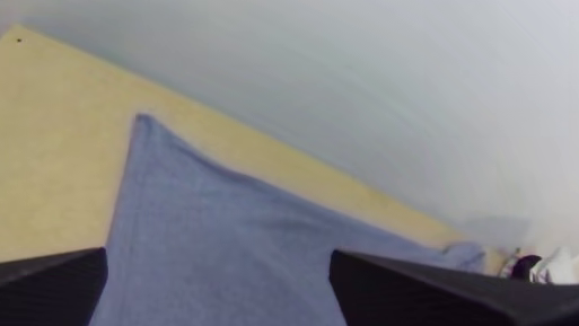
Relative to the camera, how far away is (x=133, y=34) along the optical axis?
0.515 m

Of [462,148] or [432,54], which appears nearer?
[432,54]

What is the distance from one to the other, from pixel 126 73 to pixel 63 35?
0.514ft

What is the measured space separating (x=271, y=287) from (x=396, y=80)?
0.354 m

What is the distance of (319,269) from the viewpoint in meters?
0.470

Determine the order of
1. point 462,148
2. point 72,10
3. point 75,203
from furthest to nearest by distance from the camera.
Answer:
point 462,148
point 72,10
point 75,203

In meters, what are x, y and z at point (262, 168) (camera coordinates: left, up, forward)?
(0.035, -0.007, 0.512)

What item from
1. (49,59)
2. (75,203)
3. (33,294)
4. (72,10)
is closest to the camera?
(33,294)

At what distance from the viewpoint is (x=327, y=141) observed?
667mm

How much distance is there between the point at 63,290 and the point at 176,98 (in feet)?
1.482

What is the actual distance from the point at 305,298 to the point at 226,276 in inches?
3.85

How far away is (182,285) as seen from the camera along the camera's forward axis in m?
0.361

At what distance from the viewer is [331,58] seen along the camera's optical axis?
1.802 feet

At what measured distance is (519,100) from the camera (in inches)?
22.64

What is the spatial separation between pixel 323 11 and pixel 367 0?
6.2 centimetres

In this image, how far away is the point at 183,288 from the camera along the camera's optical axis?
361 mm

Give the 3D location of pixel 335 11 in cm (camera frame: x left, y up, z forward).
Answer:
(-6.7, 20.0, 49.3)

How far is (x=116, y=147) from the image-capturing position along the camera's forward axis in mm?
407

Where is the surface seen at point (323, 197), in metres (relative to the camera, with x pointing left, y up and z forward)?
(-0.048, -0.049, 0.548)

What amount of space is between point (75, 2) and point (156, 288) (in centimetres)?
41.8

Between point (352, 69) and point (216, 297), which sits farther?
point (352, 69)

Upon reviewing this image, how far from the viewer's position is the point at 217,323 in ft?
1.177

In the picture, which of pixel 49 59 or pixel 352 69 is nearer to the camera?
pixel 49 59
